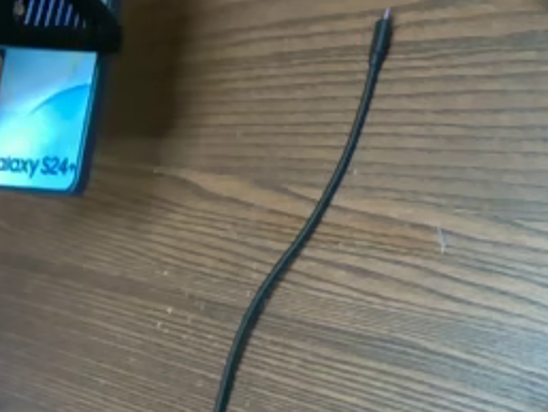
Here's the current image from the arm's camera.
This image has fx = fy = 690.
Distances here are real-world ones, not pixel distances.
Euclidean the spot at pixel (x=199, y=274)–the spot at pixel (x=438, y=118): 0.167 meters.
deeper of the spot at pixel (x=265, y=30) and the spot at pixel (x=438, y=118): The spot at pixel (x=265, y=30).
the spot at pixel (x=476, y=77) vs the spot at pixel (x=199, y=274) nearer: The spot at pixel (x=476, y=77).
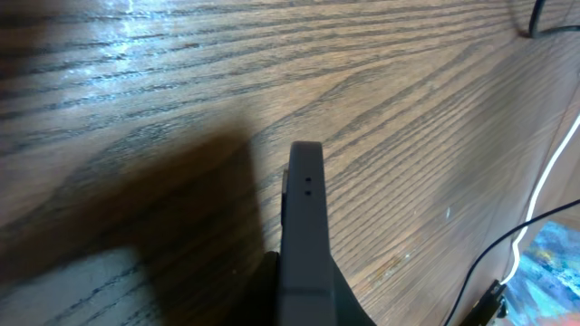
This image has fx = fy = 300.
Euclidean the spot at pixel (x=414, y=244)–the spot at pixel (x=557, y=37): 0.231 meters.
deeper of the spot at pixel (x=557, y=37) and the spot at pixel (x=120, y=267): The spot at pixel (x=557, y=37).
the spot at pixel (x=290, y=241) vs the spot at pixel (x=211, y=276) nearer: The spot at pixel (x=290, y=241).
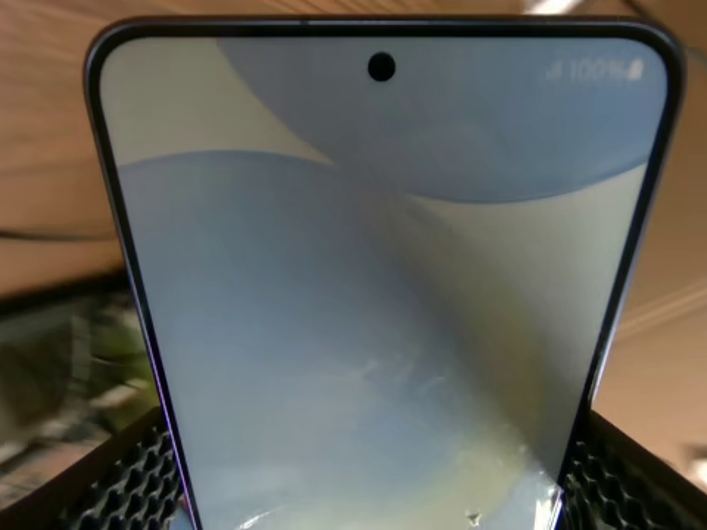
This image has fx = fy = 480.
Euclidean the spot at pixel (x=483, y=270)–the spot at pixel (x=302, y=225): 0.027 meters.
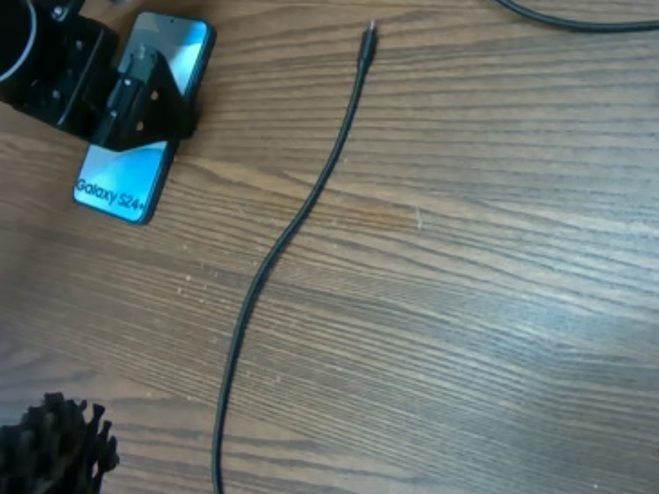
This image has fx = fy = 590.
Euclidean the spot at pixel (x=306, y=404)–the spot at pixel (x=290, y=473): 0.043 meters.
